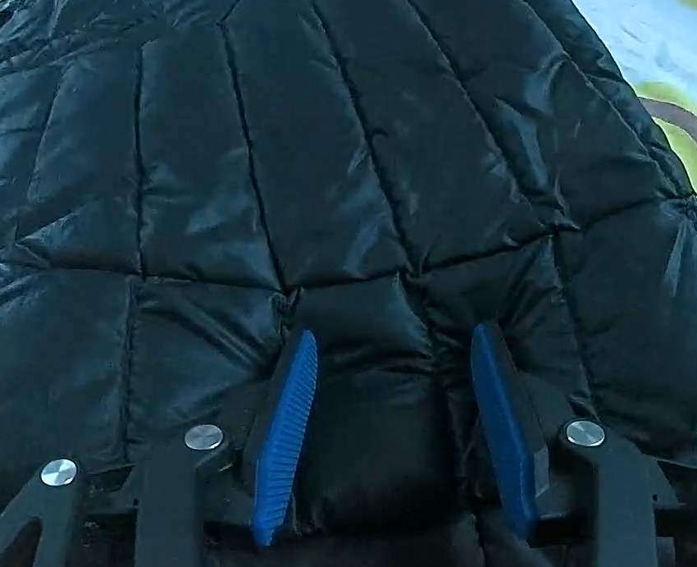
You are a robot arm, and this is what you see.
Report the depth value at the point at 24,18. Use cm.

21.4 centimetres

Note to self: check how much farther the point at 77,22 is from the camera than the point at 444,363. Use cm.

8.9 centimetres

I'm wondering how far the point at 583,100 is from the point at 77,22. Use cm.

24.0 centimetres

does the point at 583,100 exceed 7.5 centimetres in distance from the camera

yep

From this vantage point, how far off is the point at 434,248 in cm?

13.2 centimetres

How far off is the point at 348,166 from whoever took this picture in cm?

15.1 centimetres

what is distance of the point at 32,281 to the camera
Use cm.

12.9 centimetres

